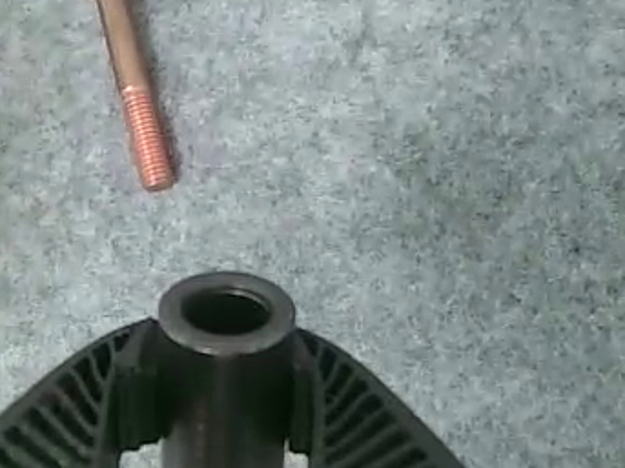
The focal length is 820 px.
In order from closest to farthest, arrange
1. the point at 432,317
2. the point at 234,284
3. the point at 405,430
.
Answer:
the point at 405,430
the point at 234,284
the point at 432,317

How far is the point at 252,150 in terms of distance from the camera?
0.764 feet

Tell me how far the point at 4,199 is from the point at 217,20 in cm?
8.4

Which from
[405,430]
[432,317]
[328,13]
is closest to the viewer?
[405,430]

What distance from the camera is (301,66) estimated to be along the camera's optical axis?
23.5 centimetres

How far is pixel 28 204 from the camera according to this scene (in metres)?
0.242

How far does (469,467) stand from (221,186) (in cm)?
9.9

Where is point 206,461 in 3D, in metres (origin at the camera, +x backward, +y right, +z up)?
(-0.122, -0.016, -0.034)

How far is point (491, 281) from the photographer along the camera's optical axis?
214 millimetres

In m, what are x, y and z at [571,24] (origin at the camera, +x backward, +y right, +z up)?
(-0.223, 0.069, 0.056)

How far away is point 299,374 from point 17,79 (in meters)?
0.172

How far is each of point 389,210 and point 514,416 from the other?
0.200 feet

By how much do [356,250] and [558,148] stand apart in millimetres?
59

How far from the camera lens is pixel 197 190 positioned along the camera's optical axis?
0.233 meters

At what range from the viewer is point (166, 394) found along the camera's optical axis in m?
0.119

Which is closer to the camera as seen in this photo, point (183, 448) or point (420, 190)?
point (183, 448)

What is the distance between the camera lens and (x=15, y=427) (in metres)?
0.100

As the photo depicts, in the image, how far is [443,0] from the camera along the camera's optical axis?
0.757 feet

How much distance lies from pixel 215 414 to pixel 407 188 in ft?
0.391

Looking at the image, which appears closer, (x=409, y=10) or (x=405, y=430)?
(x=405, y=430)

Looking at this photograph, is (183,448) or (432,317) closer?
(183,448)

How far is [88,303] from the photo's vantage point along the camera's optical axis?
0.232 metres

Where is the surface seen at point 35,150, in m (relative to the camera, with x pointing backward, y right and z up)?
(-0.245, -0.084, 0.025)
